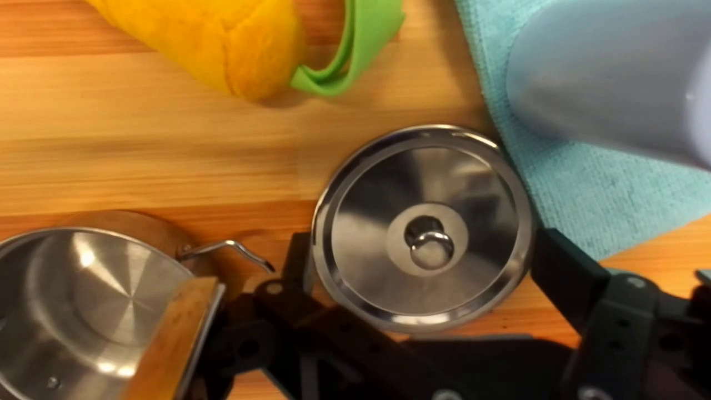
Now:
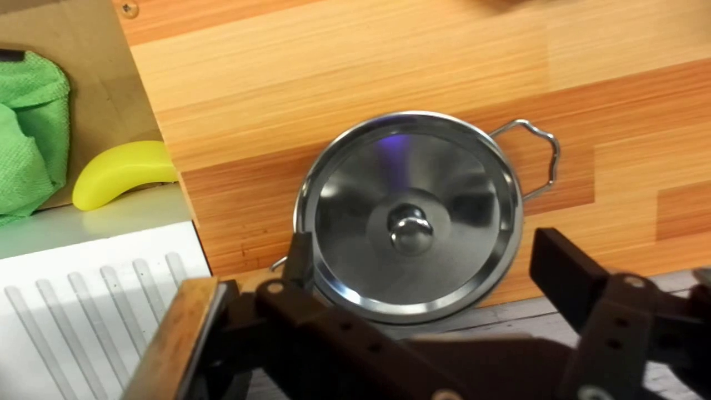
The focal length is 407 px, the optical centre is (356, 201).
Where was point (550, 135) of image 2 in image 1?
hidden
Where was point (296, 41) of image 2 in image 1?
out of view
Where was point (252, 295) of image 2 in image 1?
on the gripper
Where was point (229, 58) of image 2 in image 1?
out of view
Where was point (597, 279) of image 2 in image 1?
on the gripper
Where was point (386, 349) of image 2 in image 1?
on the gripper
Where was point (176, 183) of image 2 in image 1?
out of view
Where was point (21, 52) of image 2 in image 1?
out of view
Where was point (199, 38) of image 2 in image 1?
out of view
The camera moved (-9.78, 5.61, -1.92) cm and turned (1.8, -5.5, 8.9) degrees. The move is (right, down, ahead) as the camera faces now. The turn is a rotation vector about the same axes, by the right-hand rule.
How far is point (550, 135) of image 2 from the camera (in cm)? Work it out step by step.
Same point in image 1: hidden, so can't triangulate
Depth ≈ 19.6 cm
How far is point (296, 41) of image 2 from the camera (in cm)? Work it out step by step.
Same point in image 1: out of view, so can't triangulate
Depth ≈ 18.2 cm
